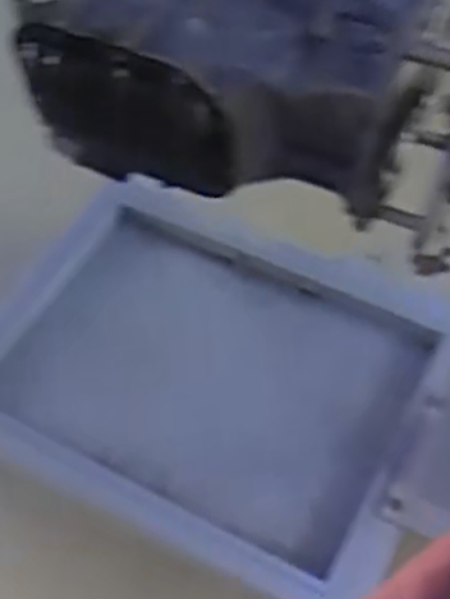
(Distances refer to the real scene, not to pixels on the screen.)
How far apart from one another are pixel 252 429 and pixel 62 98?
673mm

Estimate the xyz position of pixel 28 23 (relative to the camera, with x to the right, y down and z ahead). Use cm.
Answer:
(-20.9, -29.4, 95.9)

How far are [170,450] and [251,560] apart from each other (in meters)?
0.220

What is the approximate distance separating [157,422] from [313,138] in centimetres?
61.7

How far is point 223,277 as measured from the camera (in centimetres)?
157.5

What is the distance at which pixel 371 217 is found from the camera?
1068 millimetres

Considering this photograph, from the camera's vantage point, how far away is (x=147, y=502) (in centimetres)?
137.7

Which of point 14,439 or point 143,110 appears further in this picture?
point 14,439

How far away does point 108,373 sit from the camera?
147.0cm

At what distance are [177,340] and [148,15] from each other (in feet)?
2.129

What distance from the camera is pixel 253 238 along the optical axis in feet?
5.467

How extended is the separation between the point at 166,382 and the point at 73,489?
0.729 feet

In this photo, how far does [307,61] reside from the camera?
92.8 cm

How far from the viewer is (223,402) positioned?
1.466m

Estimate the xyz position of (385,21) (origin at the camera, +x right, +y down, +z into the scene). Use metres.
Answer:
(0.161, -0.281, 0.923)

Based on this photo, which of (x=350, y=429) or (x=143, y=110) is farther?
(x=350, y=429)

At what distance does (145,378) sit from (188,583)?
369 millimetres

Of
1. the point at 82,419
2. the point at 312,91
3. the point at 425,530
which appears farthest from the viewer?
the point at 82,419

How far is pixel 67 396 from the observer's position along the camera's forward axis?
1.438 metres

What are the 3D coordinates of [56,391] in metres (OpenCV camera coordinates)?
(-0.266, 0.145, 1.438)

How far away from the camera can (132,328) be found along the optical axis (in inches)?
59.38

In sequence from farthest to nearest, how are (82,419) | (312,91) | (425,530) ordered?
(82,419)
(425,530)
(312,91)

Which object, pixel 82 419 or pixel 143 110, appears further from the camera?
pixel 82 419
